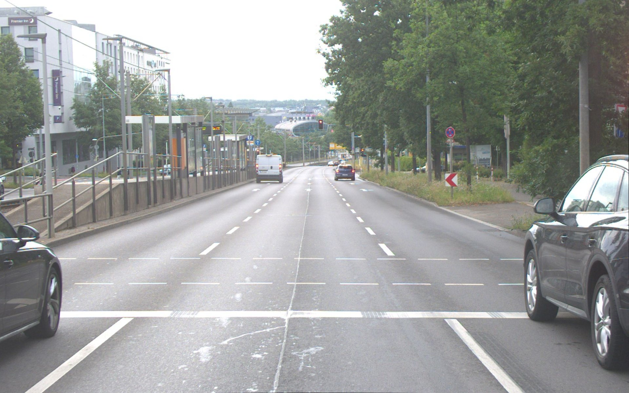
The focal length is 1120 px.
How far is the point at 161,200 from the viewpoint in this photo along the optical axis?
3866 centimetres

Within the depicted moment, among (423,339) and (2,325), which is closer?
(2,325)

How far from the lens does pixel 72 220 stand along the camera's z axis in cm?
2524

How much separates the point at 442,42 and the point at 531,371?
3645cm

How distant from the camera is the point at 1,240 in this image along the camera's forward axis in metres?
8.79

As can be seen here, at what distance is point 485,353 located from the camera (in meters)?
9.48

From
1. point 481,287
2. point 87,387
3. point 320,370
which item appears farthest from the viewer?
point 481,287

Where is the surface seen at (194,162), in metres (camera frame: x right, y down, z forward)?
(-5.16, -1.32, 49.30)

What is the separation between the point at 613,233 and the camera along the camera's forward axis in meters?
8.27

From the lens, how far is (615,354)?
8523 mm

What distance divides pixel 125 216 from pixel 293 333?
2104 centimetres

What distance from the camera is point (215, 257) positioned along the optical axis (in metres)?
19.1

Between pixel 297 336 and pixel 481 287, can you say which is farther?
pixel 481 287

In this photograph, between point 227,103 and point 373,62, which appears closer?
point 373,62

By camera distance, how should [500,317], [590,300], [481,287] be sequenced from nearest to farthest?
1. [590,300]
2. [500,317]
3. [481,287]

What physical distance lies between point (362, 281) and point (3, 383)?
26.8ft

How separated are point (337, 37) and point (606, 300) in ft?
157

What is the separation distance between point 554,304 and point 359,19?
43.7 metres

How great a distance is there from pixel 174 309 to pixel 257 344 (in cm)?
255

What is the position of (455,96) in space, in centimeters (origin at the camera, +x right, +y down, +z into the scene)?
(575, -384, 4498)

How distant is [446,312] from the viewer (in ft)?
40.1

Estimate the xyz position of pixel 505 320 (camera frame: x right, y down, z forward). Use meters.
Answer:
(1.99, 1.31, 11.54)

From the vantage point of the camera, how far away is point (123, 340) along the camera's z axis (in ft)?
32.4
